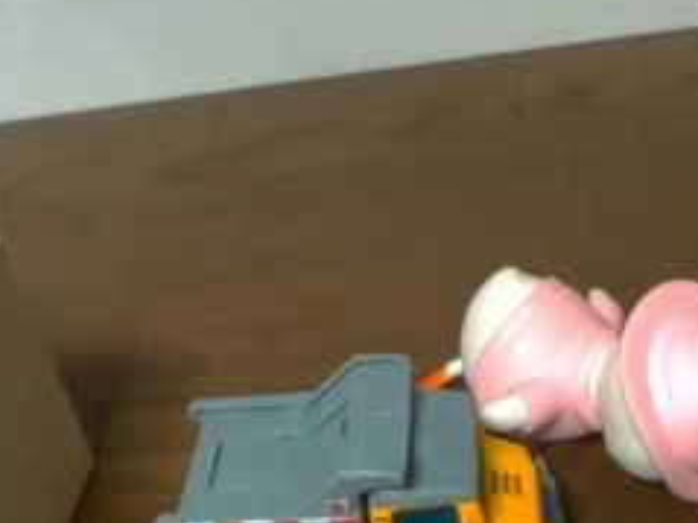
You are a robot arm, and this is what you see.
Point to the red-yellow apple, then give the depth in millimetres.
I'd need a view that shows the red-yellow apple, and this one doesn't.

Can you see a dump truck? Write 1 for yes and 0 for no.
1

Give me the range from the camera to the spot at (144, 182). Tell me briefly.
Seen from the camera, the spot at (144, 182) lies at a depth of 535 mm.

